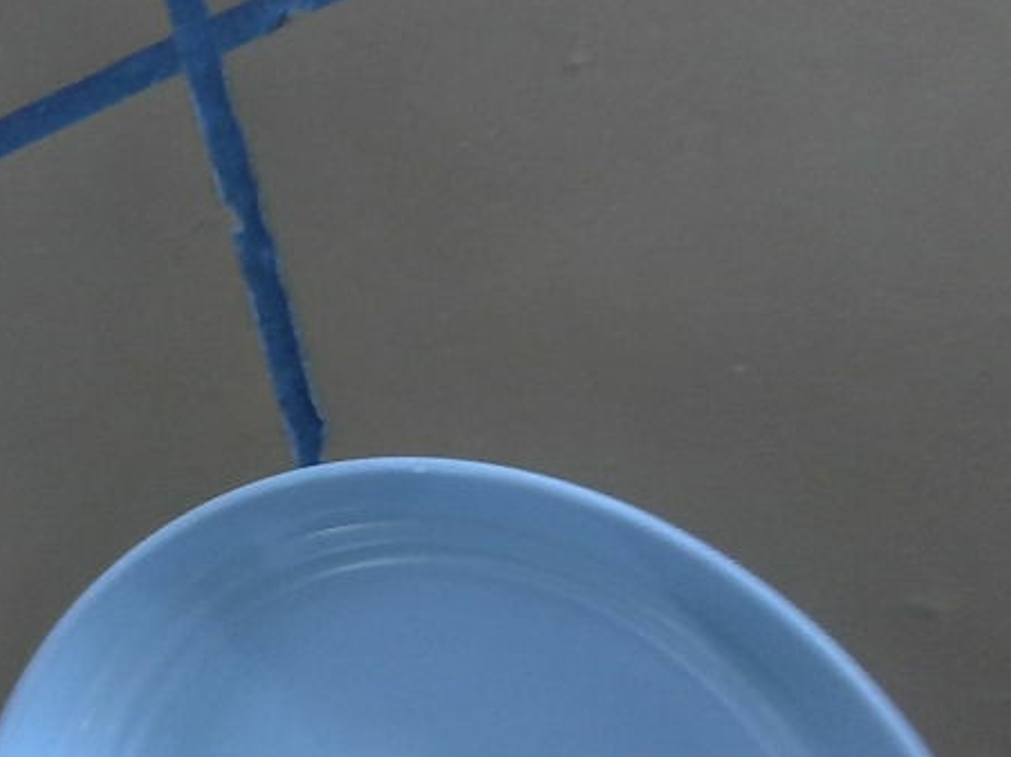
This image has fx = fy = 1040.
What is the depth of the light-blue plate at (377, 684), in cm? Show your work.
Real size ≈ 17.2 cm
Edges: (7, 708), (893, 708)
Size in pixels = 893 - 7 = 886 px
Depth = focal length · real size / size in pixels = 1040 · 17.2 / 886 = 20.2 cm
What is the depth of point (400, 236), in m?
0.228
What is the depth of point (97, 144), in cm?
25.4
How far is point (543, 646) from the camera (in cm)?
20.8
